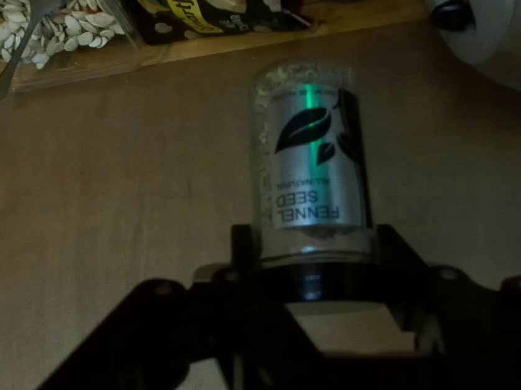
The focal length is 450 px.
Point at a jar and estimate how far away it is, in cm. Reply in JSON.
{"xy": [312, 214], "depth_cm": 14.6}
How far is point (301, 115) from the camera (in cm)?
15.8
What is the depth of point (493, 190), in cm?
38.4
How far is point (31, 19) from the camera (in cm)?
42.5
